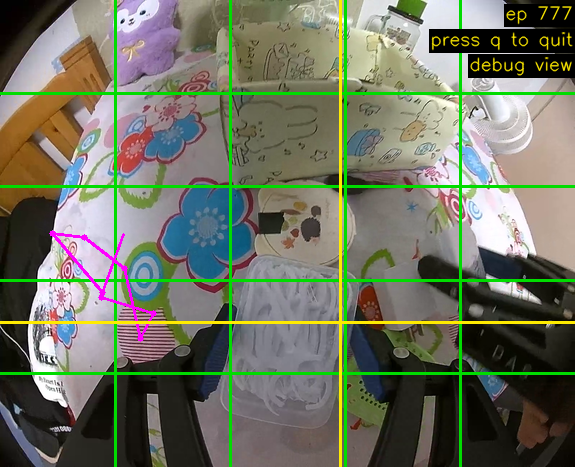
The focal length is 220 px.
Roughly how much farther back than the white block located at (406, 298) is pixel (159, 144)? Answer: 4.7 centimetres
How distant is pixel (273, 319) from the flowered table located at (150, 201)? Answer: 15.3 centimetres
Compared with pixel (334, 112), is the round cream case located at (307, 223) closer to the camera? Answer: no
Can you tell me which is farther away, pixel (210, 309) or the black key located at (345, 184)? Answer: the black key located at (345, 184)
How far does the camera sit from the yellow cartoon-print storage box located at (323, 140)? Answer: 13.3 centimetres
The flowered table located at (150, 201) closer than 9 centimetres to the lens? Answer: no
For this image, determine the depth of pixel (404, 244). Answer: 17.5 centimetres
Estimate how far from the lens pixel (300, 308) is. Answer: 10.4 centimetres
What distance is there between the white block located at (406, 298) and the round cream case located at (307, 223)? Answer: 9.1 centimetres
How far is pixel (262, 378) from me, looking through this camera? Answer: 9.6 centimetres
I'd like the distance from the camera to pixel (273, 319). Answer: 10.3 centimetres
